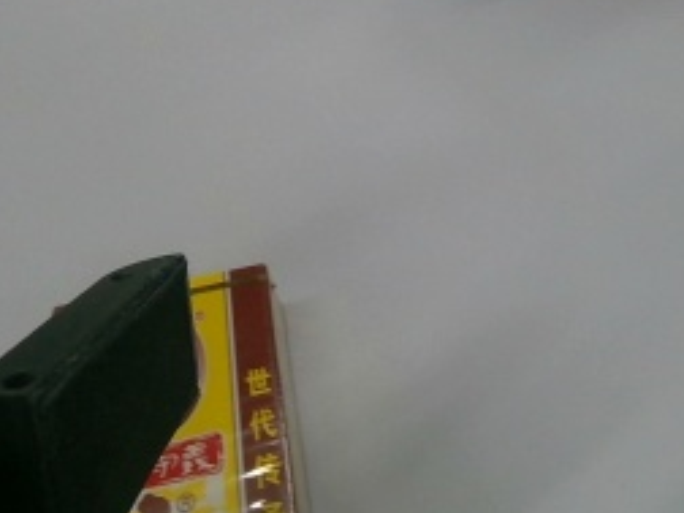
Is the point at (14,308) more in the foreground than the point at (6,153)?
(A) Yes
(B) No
A
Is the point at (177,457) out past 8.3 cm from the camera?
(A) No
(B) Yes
B
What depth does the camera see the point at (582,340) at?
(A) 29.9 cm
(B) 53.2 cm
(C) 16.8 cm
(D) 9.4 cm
C
